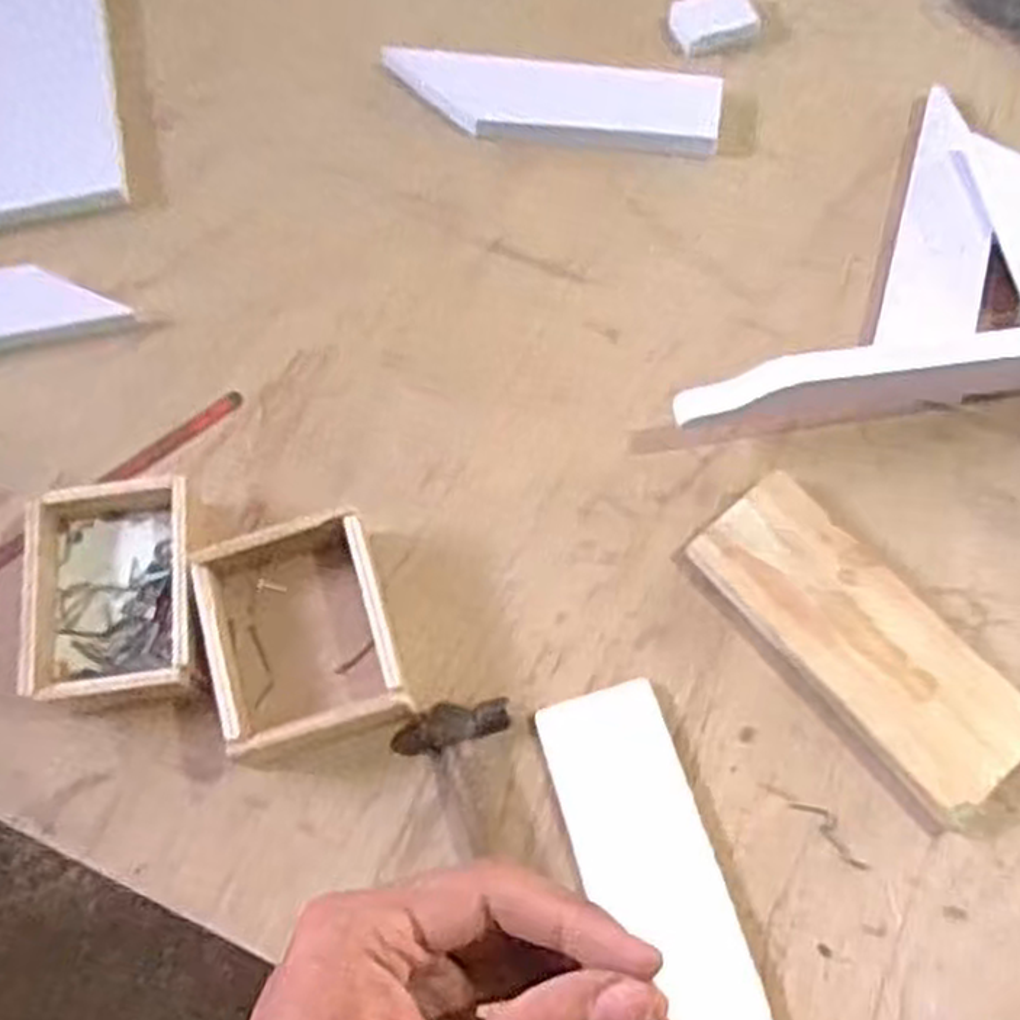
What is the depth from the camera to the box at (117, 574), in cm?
64.9
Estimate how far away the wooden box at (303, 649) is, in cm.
64.0
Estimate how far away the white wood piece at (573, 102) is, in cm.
79.6
